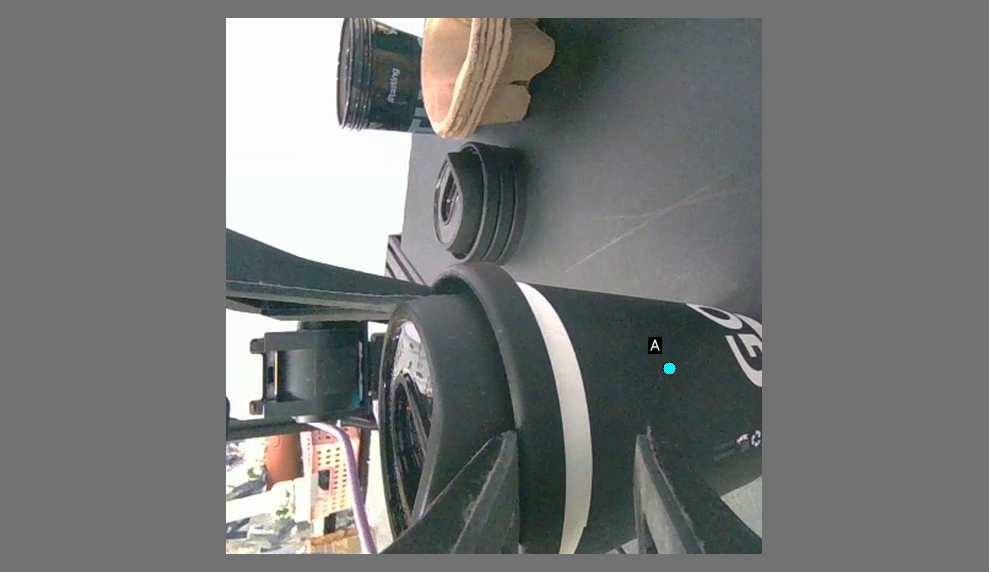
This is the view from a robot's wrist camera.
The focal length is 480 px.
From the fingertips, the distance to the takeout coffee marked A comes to 3.5 centimetres.
